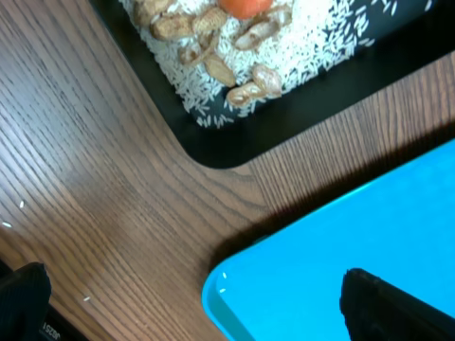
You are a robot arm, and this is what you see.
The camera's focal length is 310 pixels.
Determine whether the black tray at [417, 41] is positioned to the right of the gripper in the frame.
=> yes
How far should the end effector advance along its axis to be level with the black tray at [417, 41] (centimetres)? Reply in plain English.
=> Along the gripper's pointing direction, the black tray at [417, 41] lies ahead of the fingertips by 11 cm.
